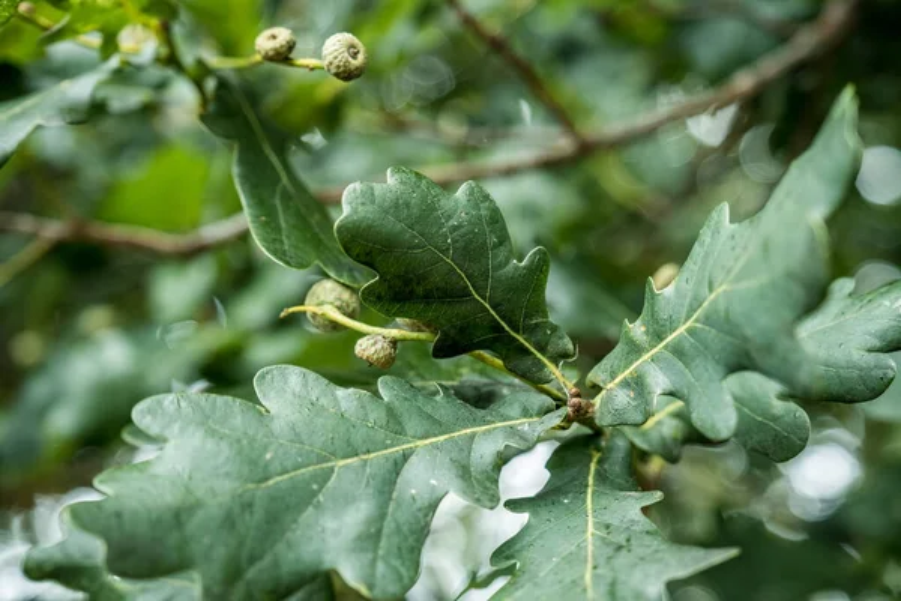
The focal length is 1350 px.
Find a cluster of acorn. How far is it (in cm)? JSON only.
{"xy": [334, 51], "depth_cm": 29.3}
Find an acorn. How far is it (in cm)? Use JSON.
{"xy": [334, 299], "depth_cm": 29.4}
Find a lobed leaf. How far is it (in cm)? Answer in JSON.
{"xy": [736, 296], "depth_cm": 23.9}
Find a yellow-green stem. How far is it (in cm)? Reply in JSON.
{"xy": [412, 335], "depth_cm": 27.9}
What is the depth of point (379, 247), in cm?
26.4
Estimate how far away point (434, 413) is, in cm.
26.8
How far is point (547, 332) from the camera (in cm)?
28.1
